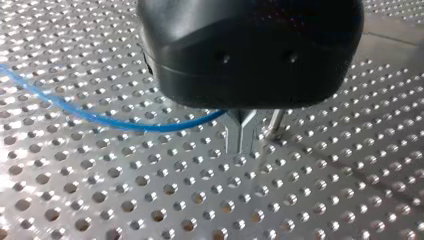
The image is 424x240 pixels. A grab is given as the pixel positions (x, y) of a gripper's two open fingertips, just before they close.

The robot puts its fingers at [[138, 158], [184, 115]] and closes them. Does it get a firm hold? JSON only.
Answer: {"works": true}

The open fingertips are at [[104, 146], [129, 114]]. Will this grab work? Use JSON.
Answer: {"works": true}

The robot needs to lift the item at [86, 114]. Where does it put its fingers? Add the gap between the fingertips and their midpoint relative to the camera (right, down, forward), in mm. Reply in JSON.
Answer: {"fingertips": [[123, 149], [148, 123]], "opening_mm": 30, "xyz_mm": [-59, 5, 226]}

